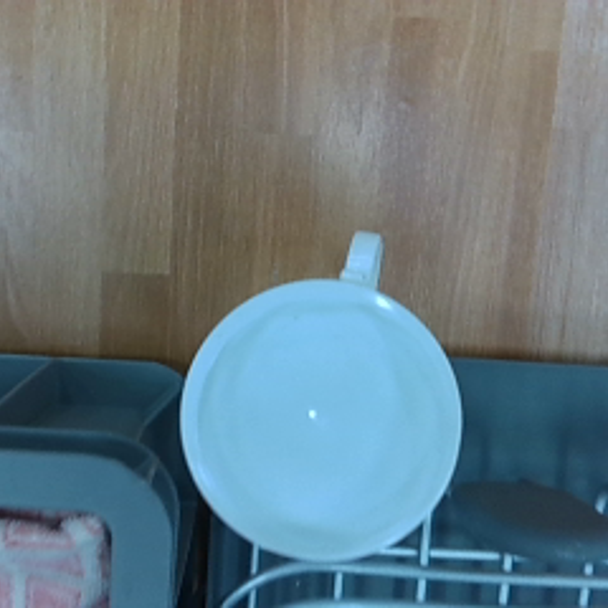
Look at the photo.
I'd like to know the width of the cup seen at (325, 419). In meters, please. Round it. 0.07 meters, roughly.
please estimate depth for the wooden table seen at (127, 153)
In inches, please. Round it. About 12 inches.
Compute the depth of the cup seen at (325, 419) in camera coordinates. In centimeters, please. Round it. Estimated at 19 centimeters.
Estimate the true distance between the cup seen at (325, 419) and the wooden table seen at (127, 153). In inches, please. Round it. Roughly 6 inches.
